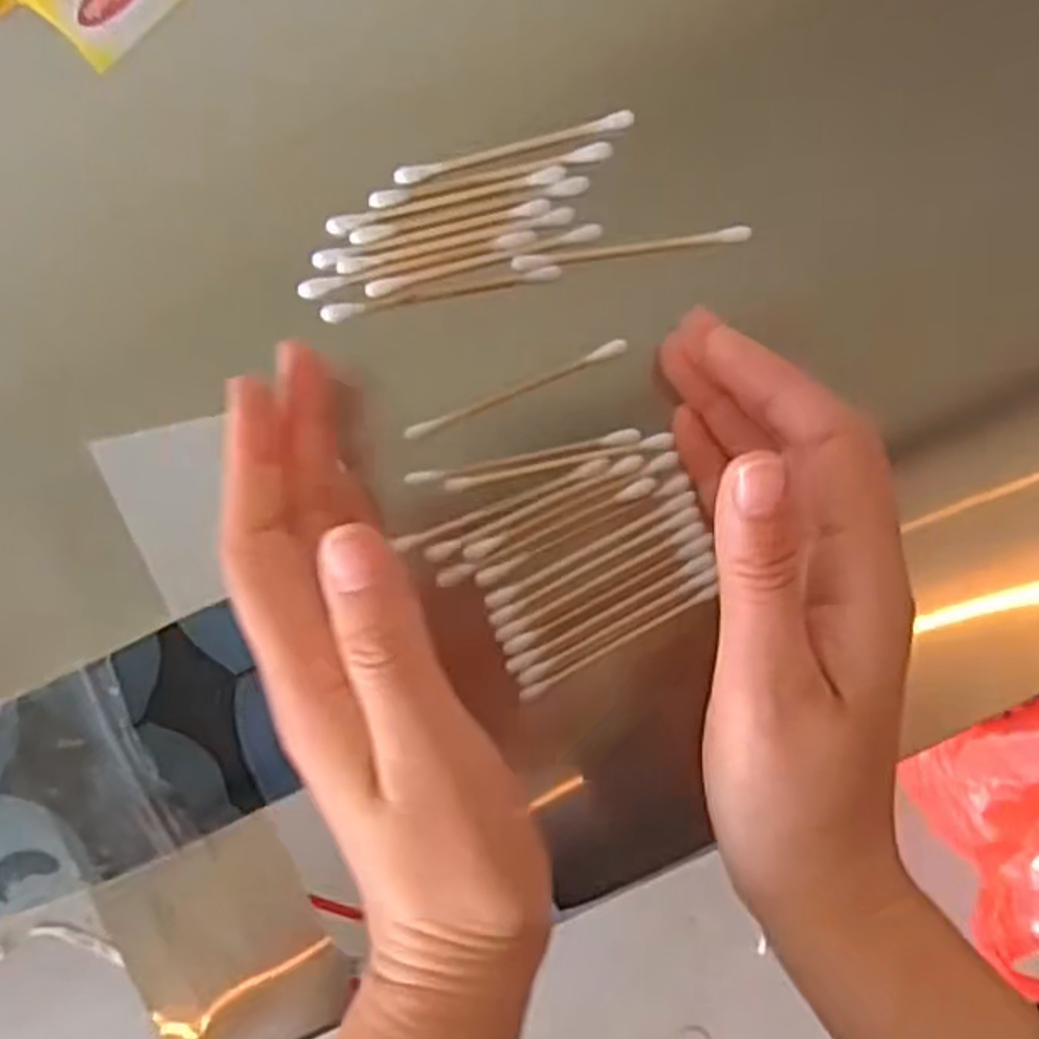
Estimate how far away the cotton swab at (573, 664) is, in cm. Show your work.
Edge pixels: (519, 688), (716, 589)
Physical size ~ 6.7 cm
Size in pixels = sqrt((716 - 519)**2 + (688 - 589)**2) = 220 px
Focal length ~ 990 px
Depth = focal length * physical size / size in pixels = 990 * 6.7 / 220 = 30.1 cm
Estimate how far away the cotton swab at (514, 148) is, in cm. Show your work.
Edge pixels: (392, 180), (634, 118)
Physical size ~ 7.2 cm
Size in pixels = sqrt((634 - 392)**2 + (180 - 118)**2) = 250 px
Depth = focal length * physical size / size in pixels = 990 * 7.2 / 250 = 28.5 cm
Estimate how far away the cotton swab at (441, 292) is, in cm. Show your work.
Edge pixels: (318, 316), (561, 271)
Physical size ~ 7.3 cm
Size in pixels = sqrt((561 - 318)**2 + (316 - 271)**2) = 247 px
Depth = focal length * physical size / size in pixels = 990 * 7.3 / 247 = 29.3 cm
